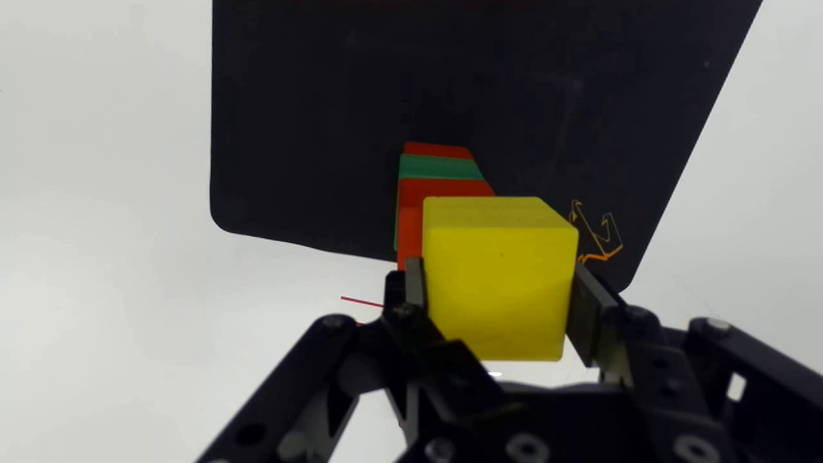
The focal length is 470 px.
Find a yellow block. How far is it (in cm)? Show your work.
Location: (498, 240)
Edges: (426, 278), (571, 278)
Span in the image = 571 - 426 = 145 px
Physical span: about 4.8 cm
Depth = focal length * physical span / span in the image = 470 * 4.8 / 145 = 15.6 cm
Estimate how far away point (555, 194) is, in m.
0.377
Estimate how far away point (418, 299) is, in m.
0.139
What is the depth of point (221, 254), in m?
0.399
